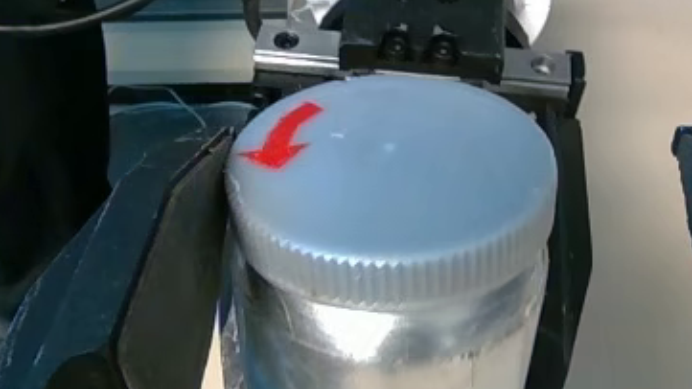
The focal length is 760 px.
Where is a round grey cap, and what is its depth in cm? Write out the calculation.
Location: (384, 188)
Endpoints: (229, 190), (554, 190)
Span in the image = 554 - 229 = 325 px
Physical span ≈ 4.8 cm
Depth = focal length × physical span / span in the image = 760 × 4.8 / 325 = 11.2 cm
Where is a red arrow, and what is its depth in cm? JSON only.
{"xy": [278, 148], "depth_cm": 11.8}
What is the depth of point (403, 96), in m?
0.127
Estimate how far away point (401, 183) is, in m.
0.110
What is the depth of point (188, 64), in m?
1.664
